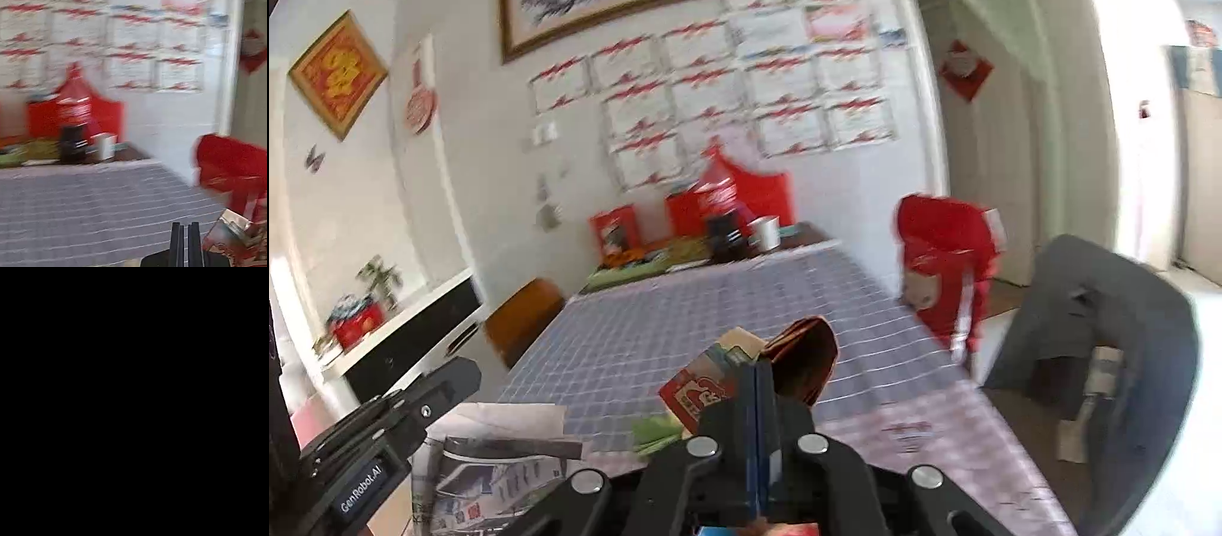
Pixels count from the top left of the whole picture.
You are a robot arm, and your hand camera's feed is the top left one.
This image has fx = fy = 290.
Q1. How much farther from the camera is the spot at pixel column 259, row 89 than the spot at pixel column 213, row 195 (feet)? Just the number.
A1. 3.9

Q2. Depth of the spot at pixel column 259, row 140 from the viewer (feet)? Just the number.
A2. 7.8

Q3. Need the closer of the spot at pixel column 158, row 212 and the spot at pixel column 150, row 55 to the camera.
A3. spot at pixel column 158, row 212

Q4. what is distance of the spot at pixel column 172, row 166 to the camera
Answer in feet. Just the number.
A4. 5.3

Q5. From this vantage point, how far off is the spot at pixel column 185, row 68 (feet)? Just the number.
A5. 5.0

